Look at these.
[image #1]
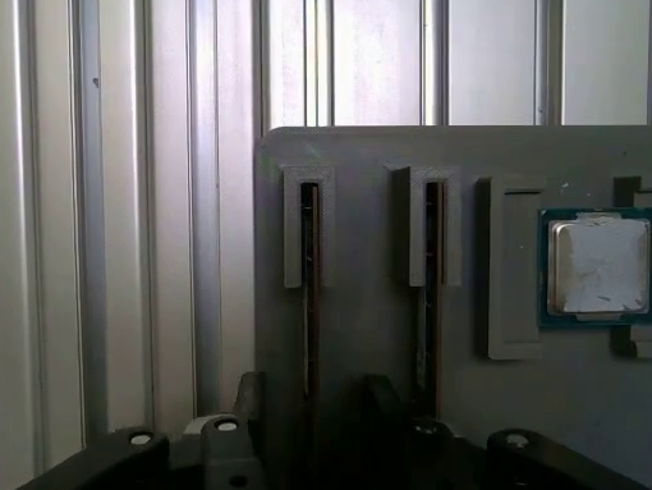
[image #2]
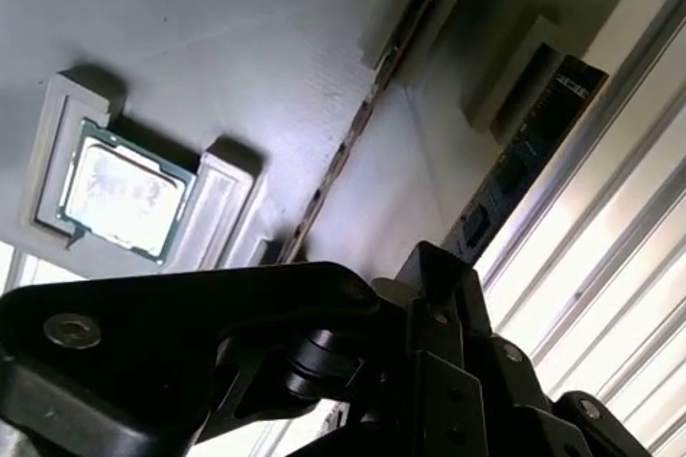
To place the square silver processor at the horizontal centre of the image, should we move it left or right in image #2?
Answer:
right
